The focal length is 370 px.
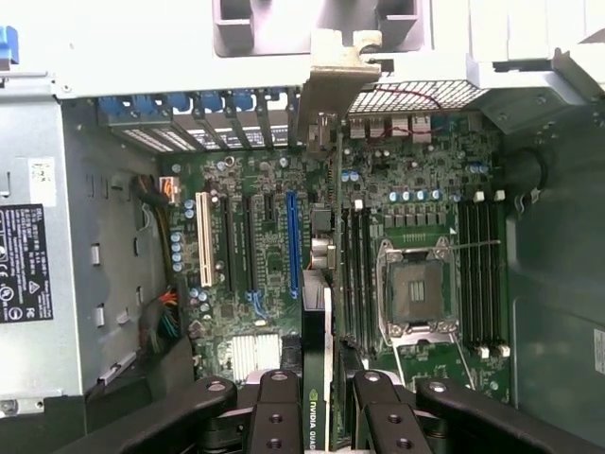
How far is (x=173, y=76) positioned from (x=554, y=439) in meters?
0.213

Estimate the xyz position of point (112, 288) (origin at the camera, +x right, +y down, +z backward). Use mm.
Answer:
(-127, 38, -250)

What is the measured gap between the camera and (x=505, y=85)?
0.221m

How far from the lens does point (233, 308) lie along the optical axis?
35.2cm

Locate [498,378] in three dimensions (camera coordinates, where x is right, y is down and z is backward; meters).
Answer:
(0.195, 0.146, -0.365)

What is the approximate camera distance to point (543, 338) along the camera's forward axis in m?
0.318

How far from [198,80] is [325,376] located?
0.161m

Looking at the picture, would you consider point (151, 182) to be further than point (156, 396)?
Yes

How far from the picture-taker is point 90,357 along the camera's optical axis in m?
0.215

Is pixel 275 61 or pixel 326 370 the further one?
pixel 275 61

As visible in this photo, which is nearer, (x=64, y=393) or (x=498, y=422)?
(x=498, y=422)

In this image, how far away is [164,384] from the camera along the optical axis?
26.5cm

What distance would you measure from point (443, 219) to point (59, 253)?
12.13 inches

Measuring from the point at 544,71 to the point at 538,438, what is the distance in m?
0.222

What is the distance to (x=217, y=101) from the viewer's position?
0.752 feet

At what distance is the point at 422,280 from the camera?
35.7 centimetres

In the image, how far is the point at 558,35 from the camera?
375mm
